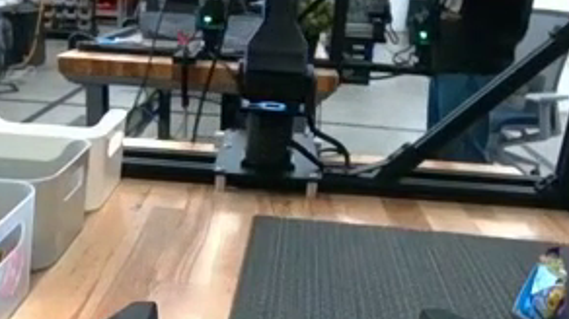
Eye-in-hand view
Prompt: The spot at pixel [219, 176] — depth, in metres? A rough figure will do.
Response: Approximately 0.76 m.

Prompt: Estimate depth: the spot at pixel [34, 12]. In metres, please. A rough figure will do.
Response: Approximately 4.55 m.

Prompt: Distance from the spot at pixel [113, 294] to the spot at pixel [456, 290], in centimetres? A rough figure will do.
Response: Approximately 29 cm.

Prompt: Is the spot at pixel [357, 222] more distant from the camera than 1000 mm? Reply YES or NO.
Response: NO.

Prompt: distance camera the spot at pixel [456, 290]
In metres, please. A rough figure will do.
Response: Approximately 0.54 m.

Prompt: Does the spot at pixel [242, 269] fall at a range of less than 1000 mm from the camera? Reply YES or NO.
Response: YES.

